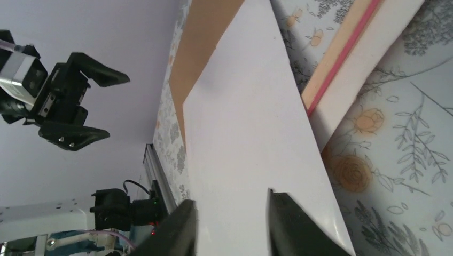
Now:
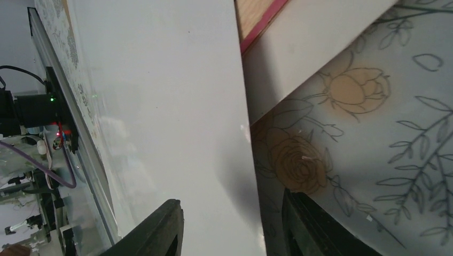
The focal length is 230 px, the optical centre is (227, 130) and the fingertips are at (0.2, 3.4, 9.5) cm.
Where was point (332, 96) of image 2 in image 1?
[359, 127]
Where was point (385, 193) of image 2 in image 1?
[404, 166]
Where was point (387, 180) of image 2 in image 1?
[401, 159]
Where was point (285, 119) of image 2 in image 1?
[338, 148]
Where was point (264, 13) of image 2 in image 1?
[315, 96]
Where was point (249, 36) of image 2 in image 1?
[310, 108]
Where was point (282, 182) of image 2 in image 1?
[346, 188]
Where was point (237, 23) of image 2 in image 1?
[303, 104]
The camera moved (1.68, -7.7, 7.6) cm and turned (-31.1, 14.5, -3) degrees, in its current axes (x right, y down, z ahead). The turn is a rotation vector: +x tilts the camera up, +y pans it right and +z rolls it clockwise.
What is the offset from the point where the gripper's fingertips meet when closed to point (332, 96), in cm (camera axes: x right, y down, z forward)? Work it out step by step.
In image 1: (359, 127)
Lens distortion: small
With the camera's turn undone = (359, 127) rotated by (31.1, -14.5, 3) degrees = (306, 2)
Parallax in y = 2 − 96 = -94 px
Pixels from centre = 2 − 130 = -128 px
Depth = (focal length × move down − pixels from centre × move ahead) / parallax = (230 × (-7.7) − (-128) × 7.6) / (-94) = (-1771 − (-972.8)) / (-94) = -798.2 / (-94) = 8.5 cm
Right of the camera = (x − centre x) × depth / focal length = (332 − 227) × 8.5 / 230 = 3.9 cm
Down from the camera = (y − centre y) × depth / focal length = (96 − 130) × 8.5 / 230 = -1.3 cm
From the fingertips = (right, down, depth) − fingertips = (3.9, -1.3, 8.5) − (0.2, 3.4, 9.5) = (3.7, -4.7, -1.0) cm
If I closed now, would that point be between the fingertips? no
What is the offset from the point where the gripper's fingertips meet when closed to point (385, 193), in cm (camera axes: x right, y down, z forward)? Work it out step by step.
In image 1: (404, 166)
Lens distortion: small
With the camera's turn undone = (404, 166) rotated by (31.1, -14.5, 3) degrees = (332, 47)
Parallax in y = 47 − 193 = -146 px
Pixels from centre = 47 − 130 = -83 px
Depth = (focal length × move down − pixels from centre × move ahead) / parallax = (230 × (-7.7) − (-83) × 7.6) / (-146) = (-1771 − (-630.8)) / (-146) = -1140.2 / (-146) = 7.8 cm
Right of the camera = (x − centre x) × depth / focal length = (385 − 227) × 7.8 / 230 = 5.4 cm
Down from the camera = (y − centre y) × depth / focal length = (193 − 130) × 7.8 / 230 = 2.1 cm
From the fingertips = (right, down, depth) − fingertips = (5.4, 2.1, 7.8) − (0.2, 3.4, 9.5) = (5.2, -1.3, -1.7) cm
If I closed now, would that point be between the fingertips? no
